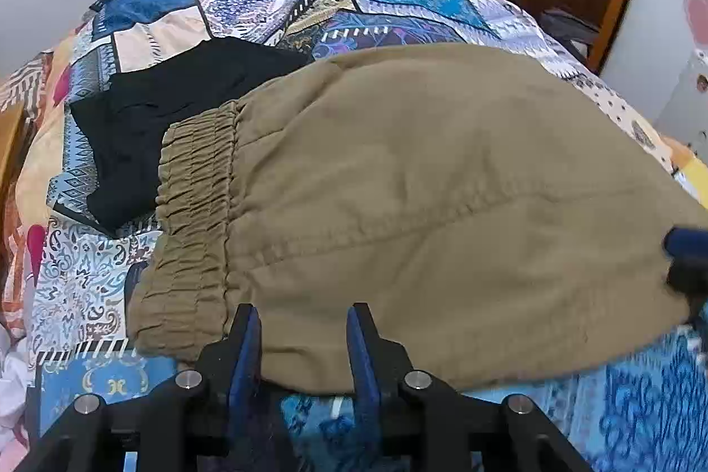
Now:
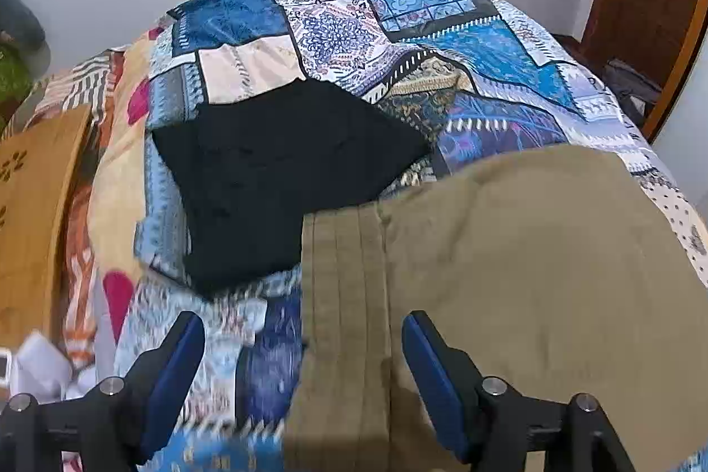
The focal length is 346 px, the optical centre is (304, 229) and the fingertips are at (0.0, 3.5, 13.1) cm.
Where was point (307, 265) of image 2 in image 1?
[166, 159]
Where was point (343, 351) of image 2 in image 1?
[188, 222]
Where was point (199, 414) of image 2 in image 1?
[94, 336]
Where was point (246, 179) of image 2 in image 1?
[148, 126]
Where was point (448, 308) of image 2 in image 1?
[294, 163]
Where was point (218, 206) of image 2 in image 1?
[121, 153]
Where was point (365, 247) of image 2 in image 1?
[217, 132]
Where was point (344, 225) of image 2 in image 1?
[202, 121]
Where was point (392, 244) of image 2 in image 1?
[243, 124]
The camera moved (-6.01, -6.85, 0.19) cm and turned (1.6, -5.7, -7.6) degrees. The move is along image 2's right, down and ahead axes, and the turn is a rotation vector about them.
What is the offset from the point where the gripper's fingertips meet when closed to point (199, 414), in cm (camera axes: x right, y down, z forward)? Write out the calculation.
Same point in image 1: (94, 336)
Lens distortion: too large to triangulate
Depth ≈ 21.2 cm
Right of the camera ≈ -7.5 cm
Down from the camera ≈ 13.2 cm
From the fingertips = (right, down, depth) − fingertips = (-7.5, 13.2, 21.2) − (0.0, 3.5, 13.1) = (-7.5, 9.7, 8.1) cm
If I closed now, would that point be between the fingertips? no
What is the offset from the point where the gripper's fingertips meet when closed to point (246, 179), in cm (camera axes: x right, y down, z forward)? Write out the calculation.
Same point in image 1: (148, 126)
Lens distortion: too large to triangulate
Depth ≈ 36.1 cm
Right of the camera = (x − centre x) × depth / focal length = (246 − 304) × 36.1 / 346 = -6.1 cm
Down from the camera = (y − centre y) × depth / focal length = (179 − 229) × 36.1 / 346 = -5.2 cm
From the fingertips = (right, down, depth) − fingertips = (-6.1, -5.2, 36.1) − (0.0, 3.5, 13.1) = (-6.1, -8.7, 23.0) cm
If I closed now, would that point be between the fingertips? no
